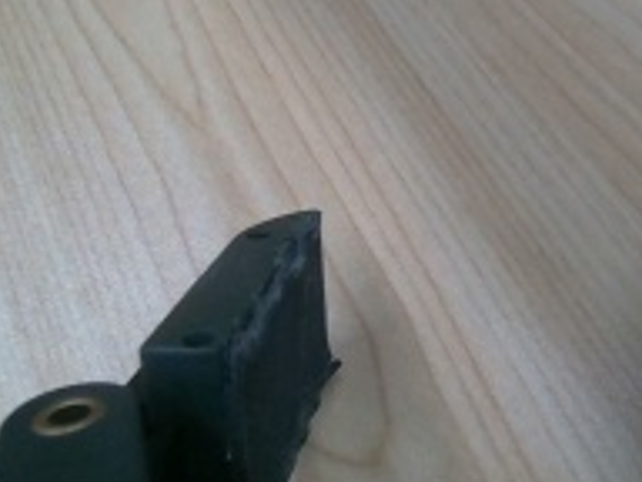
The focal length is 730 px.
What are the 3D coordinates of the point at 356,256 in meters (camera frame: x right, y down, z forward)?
(0.006, 0.002, 0.116)

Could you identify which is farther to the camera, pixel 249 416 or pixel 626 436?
pixel 626 436

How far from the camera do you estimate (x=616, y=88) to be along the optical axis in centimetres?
12.1

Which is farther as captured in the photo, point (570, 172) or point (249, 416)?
point (570, 172)

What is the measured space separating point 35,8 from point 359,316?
9.4 centimetres

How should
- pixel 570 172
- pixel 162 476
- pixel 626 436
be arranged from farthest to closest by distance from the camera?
pixel 570 172
pixel 626 436
pixel 162 476

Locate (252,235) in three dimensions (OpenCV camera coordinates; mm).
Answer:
(-8, -1, 90)

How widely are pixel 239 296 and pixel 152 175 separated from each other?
2.42 inches

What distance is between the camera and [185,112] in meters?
0.136

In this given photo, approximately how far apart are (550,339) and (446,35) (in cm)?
6.2

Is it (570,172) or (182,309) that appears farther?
(570,172)

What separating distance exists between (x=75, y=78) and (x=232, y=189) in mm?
41

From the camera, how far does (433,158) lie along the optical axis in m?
0.122

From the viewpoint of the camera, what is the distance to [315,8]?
0.143 meters

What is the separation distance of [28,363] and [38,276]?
14 mm

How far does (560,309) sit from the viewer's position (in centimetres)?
10.6

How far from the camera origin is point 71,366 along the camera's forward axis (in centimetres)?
11.7

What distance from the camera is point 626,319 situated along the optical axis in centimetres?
10.3

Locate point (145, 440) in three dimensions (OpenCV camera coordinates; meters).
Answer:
(-0.014, 0.017, 0.066)

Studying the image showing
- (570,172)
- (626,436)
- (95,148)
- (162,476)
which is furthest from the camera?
(95,148)

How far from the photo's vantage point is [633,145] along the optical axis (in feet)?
0.379

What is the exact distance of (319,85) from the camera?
0.438 ft
